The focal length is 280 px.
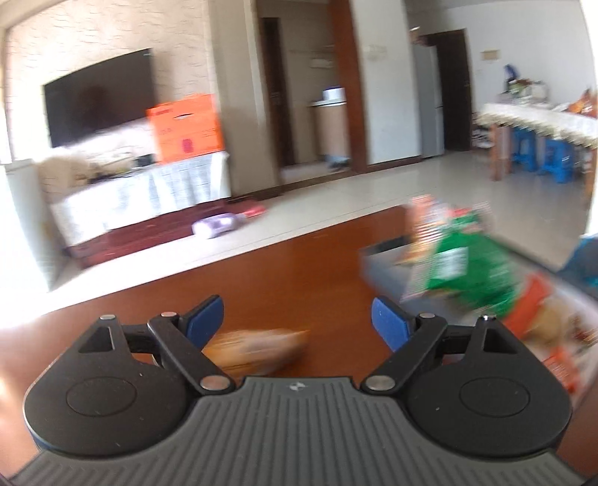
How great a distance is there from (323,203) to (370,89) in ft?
4.686

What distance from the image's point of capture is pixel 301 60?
10.727 feet

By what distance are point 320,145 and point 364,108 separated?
3.946 ft

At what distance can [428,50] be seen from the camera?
263.0cm

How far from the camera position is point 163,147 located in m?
1.553

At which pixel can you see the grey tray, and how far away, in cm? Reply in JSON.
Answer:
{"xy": [378, 256], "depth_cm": 33.8}

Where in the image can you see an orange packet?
(531, 299)

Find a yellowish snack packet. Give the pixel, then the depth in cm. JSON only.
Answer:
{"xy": [258, 350], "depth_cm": 21.2}

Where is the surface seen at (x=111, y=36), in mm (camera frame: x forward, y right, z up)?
(1356, -1428, 1517)

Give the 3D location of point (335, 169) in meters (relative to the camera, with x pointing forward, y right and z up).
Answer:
(3.096, 0.447, 0.724)

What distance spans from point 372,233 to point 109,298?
1.518 feet

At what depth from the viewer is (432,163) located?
296.4 centimetres

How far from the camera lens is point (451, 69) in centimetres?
337.1

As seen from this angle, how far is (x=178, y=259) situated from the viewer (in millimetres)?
1498

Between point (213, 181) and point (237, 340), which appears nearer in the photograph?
point (237, 340)

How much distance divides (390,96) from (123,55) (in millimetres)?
2597

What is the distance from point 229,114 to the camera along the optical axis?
200.9 cm

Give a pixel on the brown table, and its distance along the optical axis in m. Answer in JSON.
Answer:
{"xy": [292, 273], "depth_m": 0.389}

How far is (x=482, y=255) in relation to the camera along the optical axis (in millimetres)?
218

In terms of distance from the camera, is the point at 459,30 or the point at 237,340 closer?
the point at 237,340

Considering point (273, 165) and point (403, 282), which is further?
point (273, 165)
